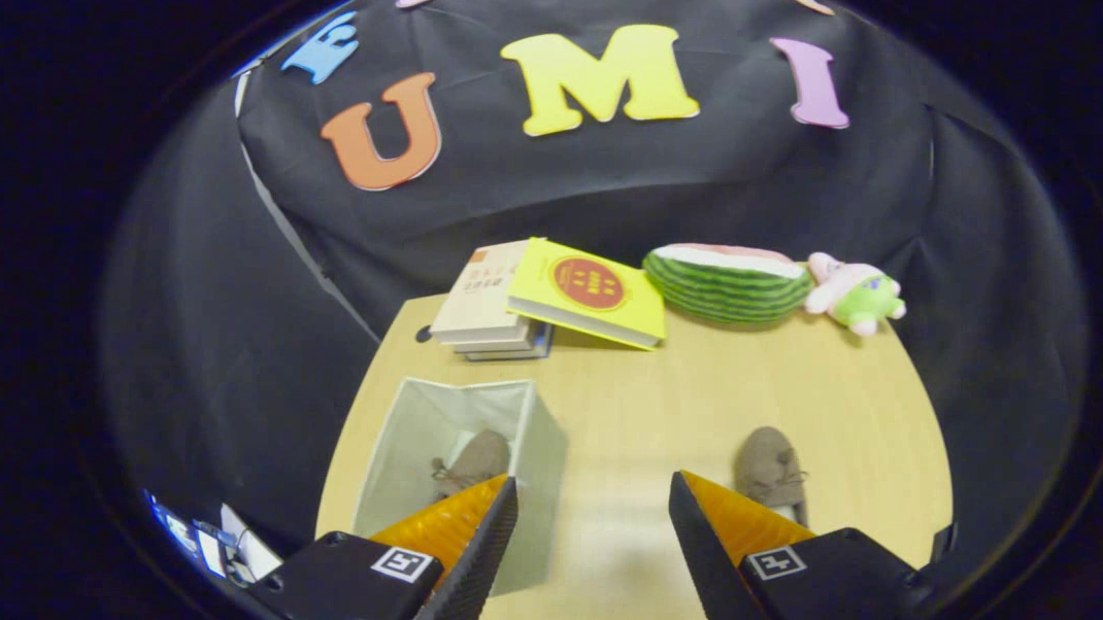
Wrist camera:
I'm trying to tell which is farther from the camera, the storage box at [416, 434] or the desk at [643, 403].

The desk.

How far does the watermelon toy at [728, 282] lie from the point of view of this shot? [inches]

18.8 inches.

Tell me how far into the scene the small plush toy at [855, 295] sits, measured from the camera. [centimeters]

44.8 centimeters.

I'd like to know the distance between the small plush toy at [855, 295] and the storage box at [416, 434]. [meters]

0.754 meters.

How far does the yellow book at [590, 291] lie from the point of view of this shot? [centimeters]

54.5 centimeters.

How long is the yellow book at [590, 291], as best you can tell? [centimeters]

26.4 centimeters.

